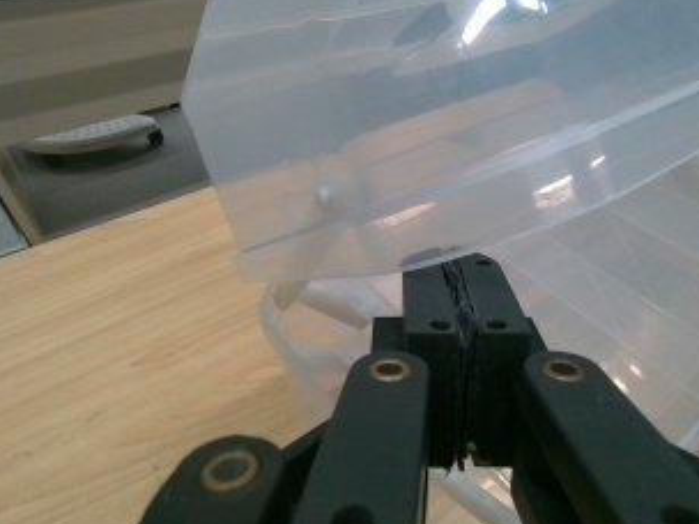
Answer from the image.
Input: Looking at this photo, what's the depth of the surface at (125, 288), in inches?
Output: Roughly 16 in from the viewpoint.
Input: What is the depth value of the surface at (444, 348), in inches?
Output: It's roughly 3 in from the lens.
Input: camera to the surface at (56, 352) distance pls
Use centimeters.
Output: Its depth is about 35 cm.
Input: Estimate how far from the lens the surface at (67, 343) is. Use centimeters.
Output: 36 cm from the camera.
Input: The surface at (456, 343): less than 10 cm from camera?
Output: yes
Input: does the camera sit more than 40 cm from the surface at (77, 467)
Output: no
